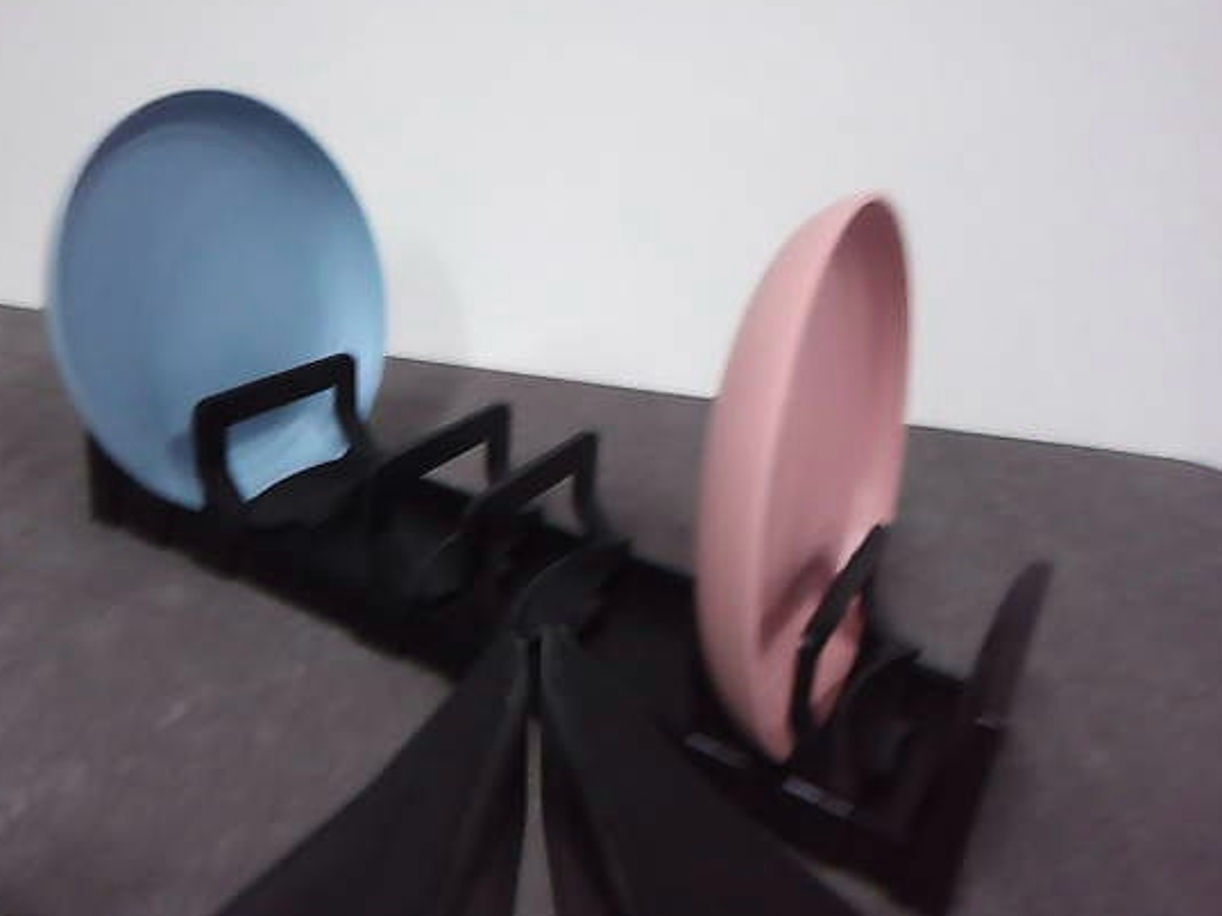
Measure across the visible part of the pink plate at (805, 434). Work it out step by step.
True span ≈ 17.7 cm
Edge pixels: (759, 742), (843, 199)
Span in the image = √((843 − 759)² + (742 − 199)²) = 549 px
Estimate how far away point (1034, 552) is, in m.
0.579
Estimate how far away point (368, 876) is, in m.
0.074
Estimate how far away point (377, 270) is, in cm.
56.9
